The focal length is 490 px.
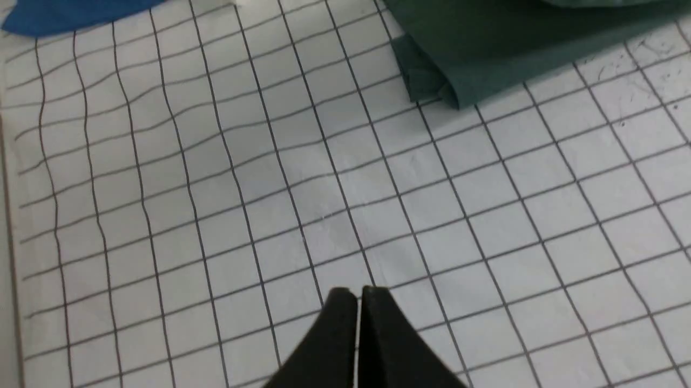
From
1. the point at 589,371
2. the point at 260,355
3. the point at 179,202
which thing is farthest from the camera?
the point at 179,202

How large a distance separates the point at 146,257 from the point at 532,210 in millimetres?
354

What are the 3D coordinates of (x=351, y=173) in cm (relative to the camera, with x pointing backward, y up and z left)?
(-45.0, 2.5, -0.3)

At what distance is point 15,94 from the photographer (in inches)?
21.98

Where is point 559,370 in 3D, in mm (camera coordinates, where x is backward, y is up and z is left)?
(-368, -128, -159)

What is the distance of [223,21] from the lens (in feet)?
1.75

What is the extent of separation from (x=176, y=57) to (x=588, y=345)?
0.48 m

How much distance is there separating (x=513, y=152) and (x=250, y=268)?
10.10 inches

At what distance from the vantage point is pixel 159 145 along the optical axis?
501mm

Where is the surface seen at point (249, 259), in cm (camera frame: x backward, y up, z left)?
(-44.4, -5.4, 9.0)

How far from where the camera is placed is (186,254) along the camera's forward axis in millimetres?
458

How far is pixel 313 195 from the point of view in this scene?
448 millimetres

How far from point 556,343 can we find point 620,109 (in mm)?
208

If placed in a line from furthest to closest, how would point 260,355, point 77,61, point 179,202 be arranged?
1. point 77,61
2. point 179,202
3. point 260,355

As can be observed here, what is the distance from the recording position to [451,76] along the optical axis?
0.43m

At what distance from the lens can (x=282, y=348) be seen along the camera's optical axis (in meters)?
0.41

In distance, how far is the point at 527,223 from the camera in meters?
0.41

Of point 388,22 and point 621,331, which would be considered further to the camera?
point 388,22

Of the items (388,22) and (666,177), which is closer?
(666,177)

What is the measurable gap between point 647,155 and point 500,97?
0.13 metres

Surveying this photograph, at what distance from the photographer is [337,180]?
1.472 ft

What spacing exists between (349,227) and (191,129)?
0.20 metres

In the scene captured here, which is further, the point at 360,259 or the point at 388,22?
the point at 388,22
